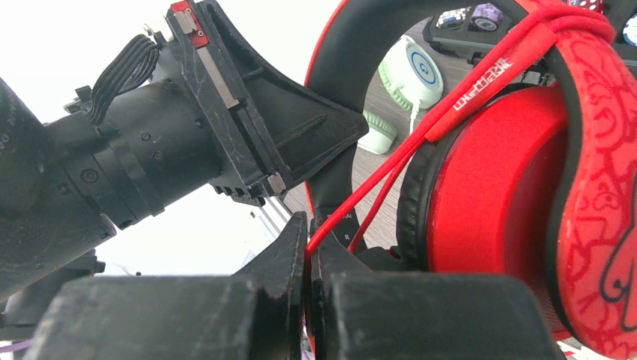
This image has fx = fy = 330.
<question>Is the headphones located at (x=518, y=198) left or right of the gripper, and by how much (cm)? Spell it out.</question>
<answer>six centimetres right</answer>
